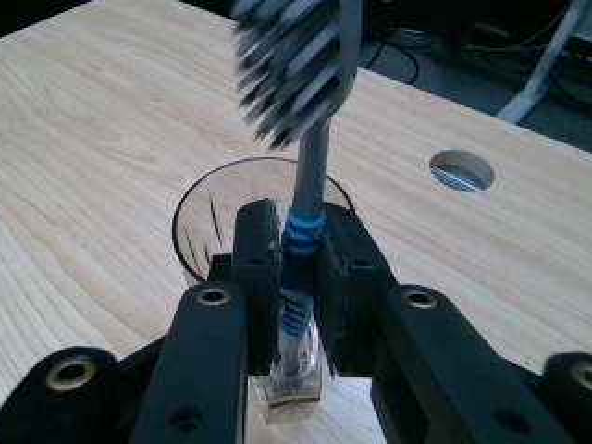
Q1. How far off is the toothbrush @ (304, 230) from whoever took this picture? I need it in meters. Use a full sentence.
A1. The depth at the toothbrush @ (304, 230) is 0.092 m.

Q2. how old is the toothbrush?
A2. Can't tell the toothbrush's age from a photo.

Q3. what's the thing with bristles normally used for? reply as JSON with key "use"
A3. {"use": "cleaning teeth"}

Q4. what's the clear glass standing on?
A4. a light wooden tabletop

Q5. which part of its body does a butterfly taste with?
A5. A butterfly tastes mainly with its feet.

